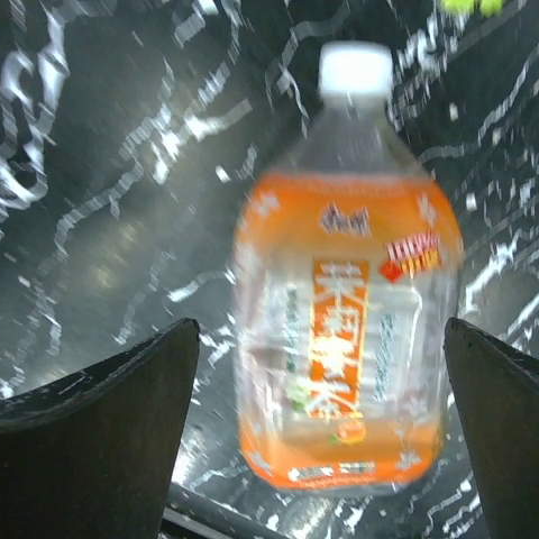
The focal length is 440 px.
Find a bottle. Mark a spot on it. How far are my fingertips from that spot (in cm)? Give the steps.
Where the fingertips would meet: pixel (322, 331), depth ≈ 14.9 cm
Bottle: pixel (349, 246), depth ≈ 16.7 cm
Ahead = object depth − fingertip depth = 16.7 − 14.9 = 1.8 cm
Right of the fingertips ≈ 1.0 cm
Down from the fingertips ≈ -3.0 cm
Straight-line distance = √(ahead² + right² + down²) = √(1.8² + 1.0² + (-3.0)²) = 3.6 cm
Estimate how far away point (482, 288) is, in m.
0.257
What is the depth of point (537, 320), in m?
0.263
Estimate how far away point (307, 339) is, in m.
0.180
